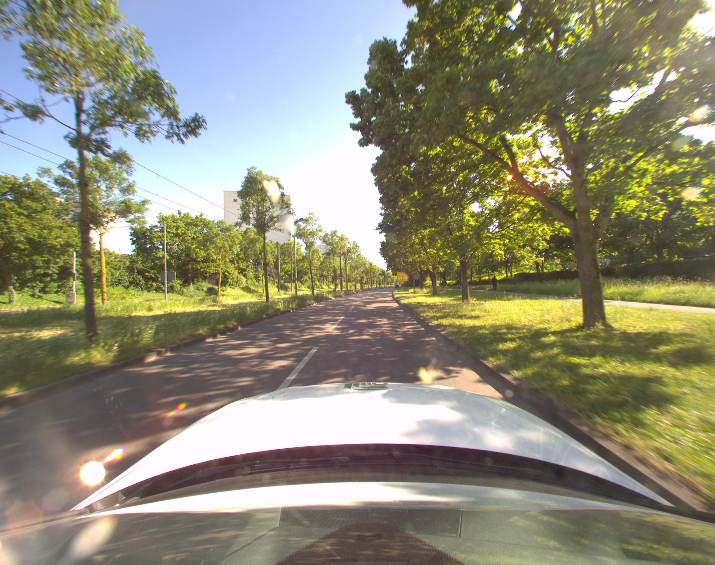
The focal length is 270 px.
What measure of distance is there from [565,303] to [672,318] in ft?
8.46

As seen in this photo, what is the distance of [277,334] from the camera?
323 inches

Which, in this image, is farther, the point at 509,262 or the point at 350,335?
the point at 509,262

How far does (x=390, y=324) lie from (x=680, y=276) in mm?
28015

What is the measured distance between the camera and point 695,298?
1132 cm

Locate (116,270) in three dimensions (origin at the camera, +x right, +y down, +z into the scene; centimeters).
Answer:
(-3056, -131, 3320)

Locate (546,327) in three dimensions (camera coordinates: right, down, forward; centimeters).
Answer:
(506, 125, 735)

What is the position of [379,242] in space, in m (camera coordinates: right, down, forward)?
(2.31, -5.14, 36.40)

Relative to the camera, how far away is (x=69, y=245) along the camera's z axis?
23.0m

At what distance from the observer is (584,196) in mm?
6667

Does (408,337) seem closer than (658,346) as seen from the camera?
No

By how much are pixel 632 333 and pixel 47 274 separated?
1703 inches

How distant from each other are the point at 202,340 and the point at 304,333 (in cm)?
276

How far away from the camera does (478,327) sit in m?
7.69

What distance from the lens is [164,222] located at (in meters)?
37.7

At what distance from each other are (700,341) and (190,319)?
11671mm

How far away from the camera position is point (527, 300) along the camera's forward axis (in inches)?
617

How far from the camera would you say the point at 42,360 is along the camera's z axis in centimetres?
418

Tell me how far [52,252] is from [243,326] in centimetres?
2710

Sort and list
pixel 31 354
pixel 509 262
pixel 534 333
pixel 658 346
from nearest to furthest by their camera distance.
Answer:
pixel 31 354, pixel 658 346, pixel 534 333, pixel 509 262

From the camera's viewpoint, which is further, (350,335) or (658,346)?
(350,335)

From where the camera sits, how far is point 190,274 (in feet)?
137

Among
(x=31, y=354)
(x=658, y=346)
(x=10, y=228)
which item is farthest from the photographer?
(x=10, y=228)
